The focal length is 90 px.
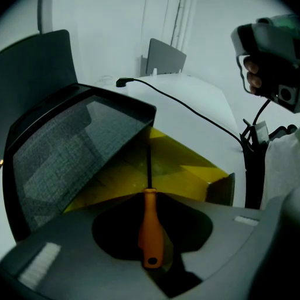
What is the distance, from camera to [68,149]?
0.076 metres

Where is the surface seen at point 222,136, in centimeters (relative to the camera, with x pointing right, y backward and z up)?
(22.1, -22.3, 4.0)

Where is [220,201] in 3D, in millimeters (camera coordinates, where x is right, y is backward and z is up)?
(90, -86, -66)

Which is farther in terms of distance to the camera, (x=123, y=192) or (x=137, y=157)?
(x=137, y=157)

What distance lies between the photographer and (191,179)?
0.136m

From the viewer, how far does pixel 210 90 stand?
55.3 cm

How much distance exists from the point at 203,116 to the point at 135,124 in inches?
8.67

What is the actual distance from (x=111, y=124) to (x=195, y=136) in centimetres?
19.0

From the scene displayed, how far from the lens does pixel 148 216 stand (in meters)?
0.094

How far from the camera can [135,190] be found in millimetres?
117

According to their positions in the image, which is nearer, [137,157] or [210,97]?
[137,157]

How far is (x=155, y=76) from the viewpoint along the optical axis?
1.709ft

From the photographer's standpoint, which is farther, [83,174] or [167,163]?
[167,163]

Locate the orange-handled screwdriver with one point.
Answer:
(150,229)

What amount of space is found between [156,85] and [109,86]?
245 millimetres

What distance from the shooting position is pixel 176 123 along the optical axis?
0.224 m

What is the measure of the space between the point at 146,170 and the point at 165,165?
33 mm

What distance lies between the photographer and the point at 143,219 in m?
0.093
